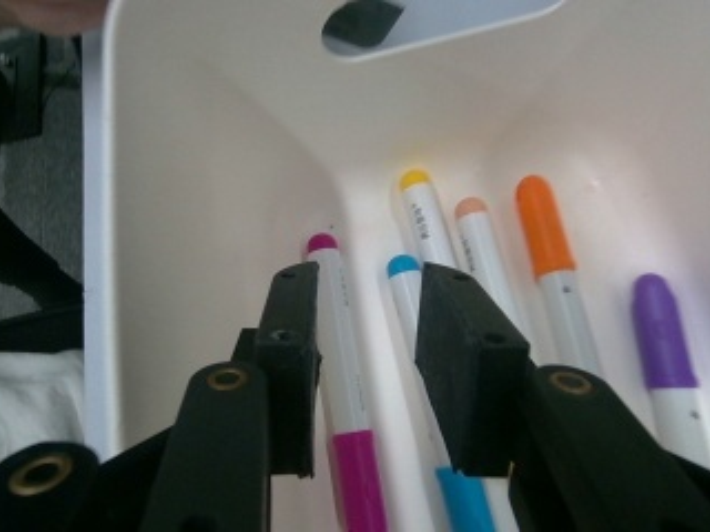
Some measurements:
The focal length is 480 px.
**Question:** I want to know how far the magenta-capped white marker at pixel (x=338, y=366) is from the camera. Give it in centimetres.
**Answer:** ~19.8 cm

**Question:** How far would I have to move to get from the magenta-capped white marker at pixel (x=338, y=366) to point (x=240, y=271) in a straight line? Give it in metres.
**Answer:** ~0.073 m

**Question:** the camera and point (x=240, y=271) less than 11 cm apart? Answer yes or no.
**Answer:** no

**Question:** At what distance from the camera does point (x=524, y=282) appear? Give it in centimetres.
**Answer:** ~21.6 cm

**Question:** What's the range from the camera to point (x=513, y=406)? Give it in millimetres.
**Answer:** ~76 mm

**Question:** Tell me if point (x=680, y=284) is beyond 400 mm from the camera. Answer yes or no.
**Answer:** no

